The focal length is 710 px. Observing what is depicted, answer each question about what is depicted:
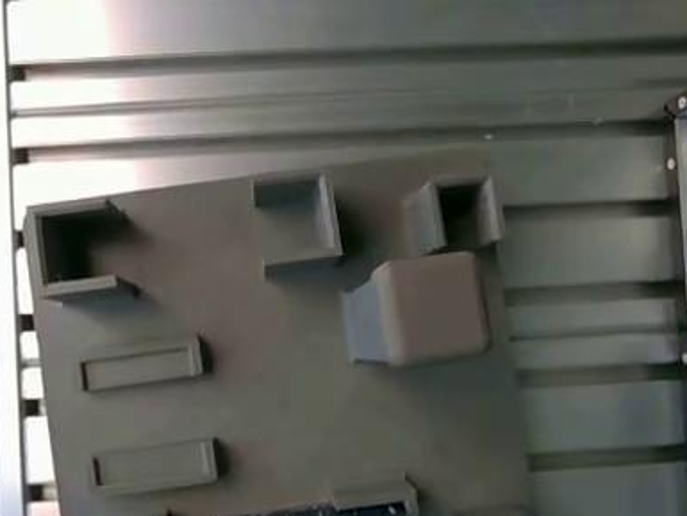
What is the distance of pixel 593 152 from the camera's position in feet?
1.180

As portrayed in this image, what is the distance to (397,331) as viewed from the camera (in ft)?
0.625

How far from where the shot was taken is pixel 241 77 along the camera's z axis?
1.125ft

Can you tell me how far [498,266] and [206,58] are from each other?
0.560 ft

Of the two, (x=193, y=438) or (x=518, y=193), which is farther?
(x=518, y=193)

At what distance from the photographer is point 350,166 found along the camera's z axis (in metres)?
0.336

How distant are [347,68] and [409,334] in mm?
195

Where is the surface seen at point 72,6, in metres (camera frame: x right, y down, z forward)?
(-0.130, -0.120, 0.338)

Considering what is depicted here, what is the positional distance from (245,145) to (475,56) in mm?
120

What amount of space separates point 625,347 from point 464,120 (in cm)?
13.3

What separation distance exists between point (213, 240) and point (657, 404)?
0.741 ft

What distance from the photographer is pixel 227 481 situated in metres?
0.312

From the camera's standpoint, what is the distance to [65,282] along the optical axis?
0.908 feet

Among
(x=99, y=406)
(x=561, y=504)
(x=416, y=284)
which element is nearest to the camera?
(x=416, y=284)

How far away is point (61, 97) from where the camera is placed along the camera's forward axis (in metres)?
0.332

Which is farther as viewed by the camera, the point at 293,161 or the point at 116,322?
the point at 293,161

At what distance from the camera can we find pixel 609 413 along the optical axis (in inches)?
13.59

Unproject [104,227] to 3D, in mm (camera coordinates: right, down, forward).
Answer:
(-110, -14, 319)

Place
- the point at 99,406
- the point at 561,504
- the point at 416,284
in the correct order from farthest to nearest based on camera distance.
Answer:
the point at 561,504, the point at 99,406, the point at 416,284

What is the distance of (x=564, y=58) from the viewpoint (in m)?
0.364

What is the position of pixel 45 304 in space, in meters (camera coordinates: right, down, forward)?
(-0.136, 0.021, 0.312)

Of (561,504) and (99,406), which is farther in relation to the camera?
(561,504)

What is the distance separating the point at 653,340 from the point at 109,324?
258 millimetres
